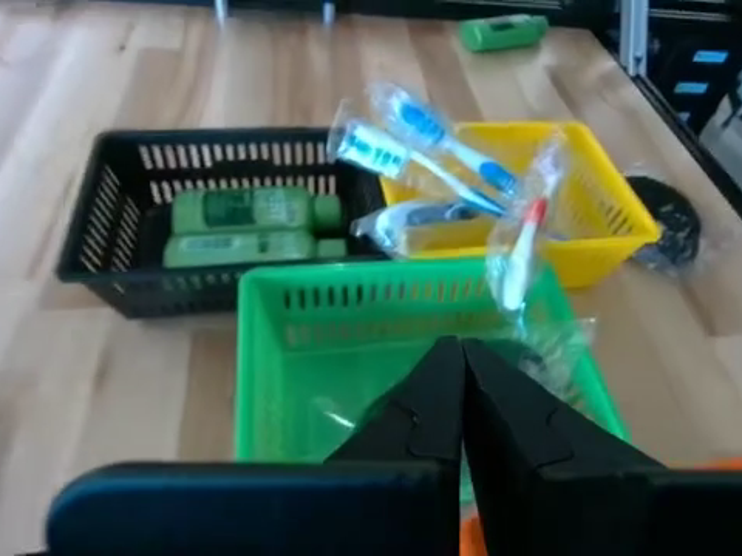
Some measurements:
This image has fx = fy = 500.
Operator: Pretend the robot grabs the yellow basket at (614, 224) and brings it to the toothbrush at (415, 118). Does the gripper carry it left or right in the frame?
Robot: Left.
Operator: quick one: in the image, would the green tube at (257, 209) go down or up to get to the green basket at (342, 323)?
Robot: Down.
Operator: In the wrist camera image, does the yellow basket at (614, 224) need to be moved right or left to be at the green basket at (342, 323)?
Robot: Left.
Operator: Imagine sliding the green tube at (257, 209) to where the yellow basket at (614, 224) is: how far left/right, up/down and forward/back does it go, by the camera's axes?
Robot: 22.0 centimetres right; 0.7 centimetres down; 1.6 centimetres forward.
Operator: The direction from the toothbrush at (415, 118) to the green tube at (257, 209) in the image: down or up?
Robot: Down.
